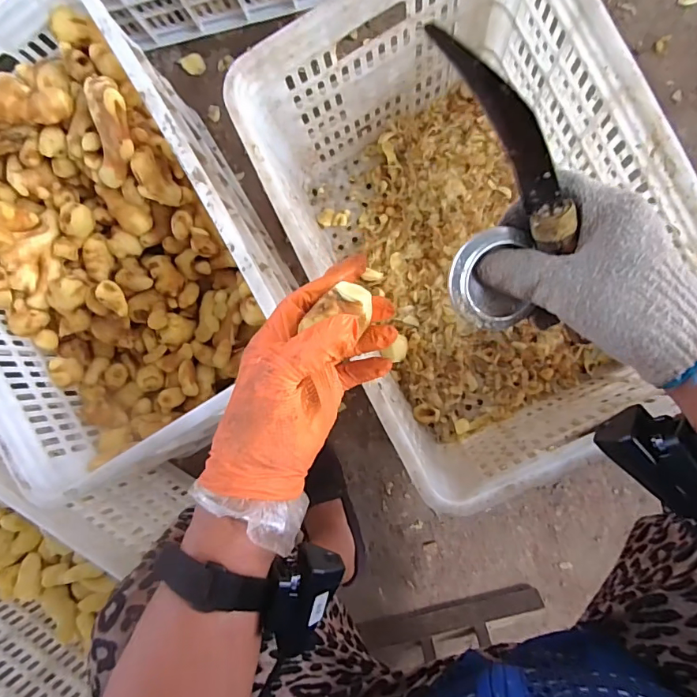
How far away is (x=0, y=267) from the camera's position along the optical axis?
0.574m

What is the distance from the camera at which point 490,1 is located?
22.72 inches

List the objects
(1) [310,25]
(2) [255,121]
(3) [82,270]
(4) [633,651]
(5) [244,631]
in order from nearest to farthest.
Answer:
(5) [244,631]
(4) [633,651]
(1) [310,25]
(2) [255,121]
(3) [82,270]

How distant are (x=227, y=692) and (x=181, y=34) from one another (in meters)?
0.945

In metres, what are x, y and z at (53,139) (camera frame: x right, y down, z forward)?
(-0.359, -0.253, 0.574)

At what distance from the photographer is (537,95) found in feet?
1.956

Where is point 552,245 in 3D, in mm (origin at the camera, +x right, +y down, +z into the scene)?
(117, -59, 268)

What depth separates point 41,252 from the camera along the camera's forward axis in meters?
0.605

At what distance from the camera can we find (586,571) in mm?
698

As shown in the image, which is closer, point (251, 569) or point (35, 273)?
point (251, 569)

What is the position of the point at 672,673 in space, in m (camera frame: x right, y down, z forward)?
(0.246, 0.247, 0.336)

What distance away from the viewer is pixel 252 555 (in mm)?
297

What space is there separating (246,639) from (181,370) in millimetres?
423

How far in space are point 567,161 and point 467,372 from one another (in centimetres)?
31.3

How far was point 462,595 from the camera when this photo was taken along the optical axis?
716 millimetres

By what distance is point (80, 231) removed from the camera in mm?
613

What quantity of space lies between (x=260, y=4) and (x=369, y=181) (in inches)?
13.34

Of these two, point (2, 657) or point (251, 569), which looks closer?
point (251, 569)

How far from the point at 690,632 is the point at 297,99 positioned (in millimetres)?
653

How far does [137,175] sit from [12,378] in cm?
29.9

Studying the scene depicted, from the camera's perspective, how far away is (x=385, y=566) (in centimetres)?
73.6

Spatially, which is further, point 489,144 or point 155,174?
point 489,144

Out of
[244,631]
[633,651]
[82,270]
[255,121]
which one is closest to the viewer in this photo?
[244,631]
